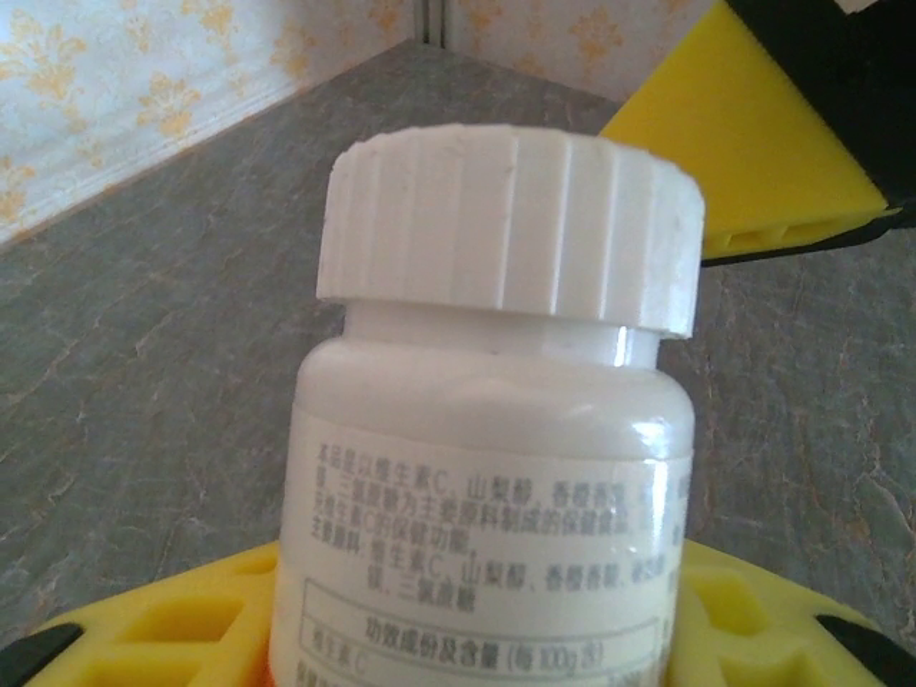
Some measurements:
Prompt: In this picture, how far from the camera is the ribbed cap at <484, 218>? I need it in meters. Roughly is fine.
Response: 0.05 m.

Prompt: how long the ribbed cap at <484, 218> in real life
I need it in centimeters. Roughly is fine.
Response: 4 cm.

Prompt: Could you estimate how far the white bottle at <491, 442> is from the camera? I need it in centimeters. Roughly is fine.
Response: 5 cm.

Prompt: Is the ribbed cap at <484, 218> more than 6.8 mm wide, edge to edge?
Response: Yep.

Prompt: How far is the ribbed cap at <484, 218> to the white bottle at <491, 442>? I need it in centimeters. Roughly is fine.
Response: 2 cm.

